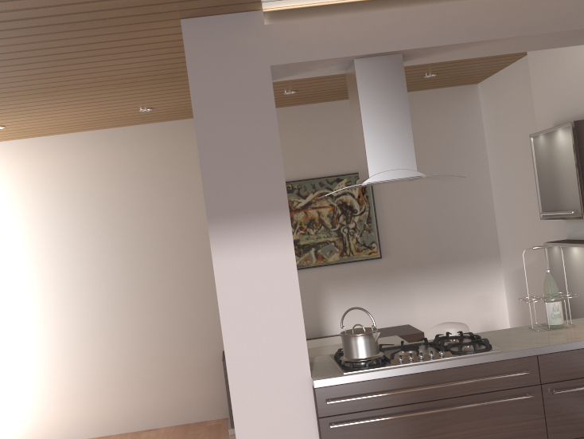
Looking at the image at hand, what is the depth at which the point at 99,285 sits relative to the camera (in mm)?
6215

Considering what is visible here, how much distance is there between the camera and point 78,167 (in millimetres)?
6214

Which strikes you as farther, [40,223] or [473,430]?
[40,223]

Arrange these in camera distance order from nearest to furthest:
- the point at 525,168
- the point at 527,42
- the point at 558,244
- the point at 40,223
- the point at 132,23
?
the point at 132,23 → the point at 527,42 → the point at 558,244 → the point at 525,168 → the point at 40,223

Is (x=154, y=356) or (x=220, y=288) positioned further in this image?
(x=154, y=356)

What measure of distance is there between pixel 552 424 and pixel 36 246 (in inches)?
177

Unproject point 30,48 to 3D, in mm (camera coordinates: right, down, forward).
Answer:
(-1316, -857, 3530)

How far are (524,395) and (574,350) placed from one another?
33cm

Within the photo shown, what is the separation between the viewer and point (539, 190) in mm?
4874

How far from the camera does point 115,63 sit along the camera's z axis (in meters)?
4.04

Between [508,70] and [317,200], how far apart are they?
6.37 feet

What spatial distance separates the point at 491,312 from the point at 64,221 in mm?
3954

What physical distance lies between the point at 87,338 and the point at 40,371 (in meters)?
0.50

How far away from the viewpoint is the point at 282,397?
341cm

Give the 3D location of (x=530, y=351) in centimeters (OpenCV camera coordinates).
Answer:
(115, 64, 344)

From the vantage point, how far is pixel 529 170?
18.7ft

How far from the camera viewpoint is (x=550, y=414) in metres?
3.45

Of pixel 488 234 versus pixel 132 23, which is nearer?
pixel 132 23

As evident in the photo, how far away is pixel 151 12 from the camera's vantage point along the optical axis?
3.23 metres

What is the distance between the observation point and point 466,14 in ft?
11.6

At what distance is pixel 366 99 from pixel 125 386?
12.7 feet

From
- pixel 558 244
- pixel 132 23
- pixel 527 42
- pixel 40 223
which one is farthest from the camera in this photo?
pixel 40 223

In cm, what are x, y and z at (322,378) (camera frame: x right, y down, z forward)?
(15, 76, 337)
